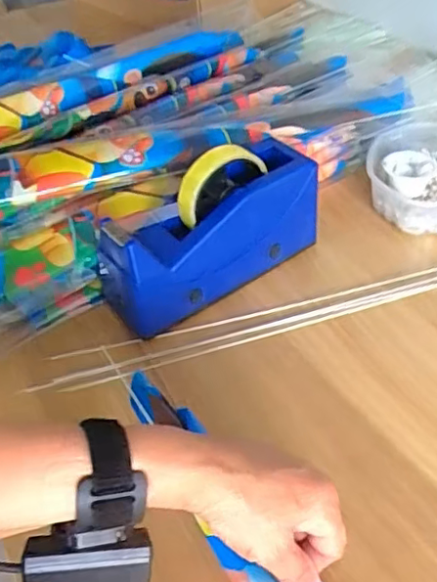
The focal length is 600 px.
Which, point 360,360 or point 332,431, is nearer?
point 332,431

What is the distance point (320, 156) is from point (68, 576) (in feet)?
1.559

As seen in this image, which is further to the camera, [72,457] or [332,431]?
[332,431]

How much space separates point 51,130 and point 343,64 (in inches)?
14.35

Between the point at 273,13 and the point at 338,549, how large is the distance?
98.0 centimetres

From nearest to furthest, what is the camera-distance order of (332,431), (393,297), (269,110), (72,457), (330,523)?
(72,457)
(330,523)
(332,431)
(393,297)
(269,110)

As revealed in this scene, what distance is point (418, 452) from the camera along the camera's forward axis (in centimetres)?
42.8

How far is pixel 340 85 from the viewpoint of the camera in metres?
0.716

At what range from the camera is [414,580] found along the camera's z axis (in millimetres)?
360

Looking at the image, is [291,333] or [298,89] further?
[298,89]

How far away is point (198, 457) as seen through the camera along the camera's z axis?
0.319 meters

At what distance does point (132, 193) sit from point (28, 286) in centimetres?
13.0

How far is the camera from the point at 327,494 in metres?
0.335

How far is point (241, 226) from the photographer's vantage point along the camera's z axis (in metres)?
0.511

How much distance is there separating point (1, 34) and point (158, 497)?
4.396 feet

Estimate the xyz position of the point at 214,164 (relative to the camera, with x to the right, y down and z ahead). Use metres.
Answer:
(-0.003, -0.103, 0.492)

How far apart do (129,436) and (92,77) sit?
58.7 centimetres

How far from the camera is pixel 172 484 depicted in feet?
1.019

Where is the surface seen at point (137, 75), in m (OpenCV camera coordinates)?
(-0.105, -0.278, 0.778)

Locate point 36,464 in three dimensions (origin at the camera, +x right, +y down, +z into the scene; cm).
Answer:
(-8.8, 8.4, 28.9)

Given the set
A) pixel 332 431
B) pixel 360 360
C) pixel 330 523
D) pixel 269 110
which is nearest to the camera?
pixel 330 523

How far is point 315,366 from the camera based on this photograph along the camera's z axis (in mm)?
486

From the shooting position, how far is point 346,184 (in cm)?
69.0
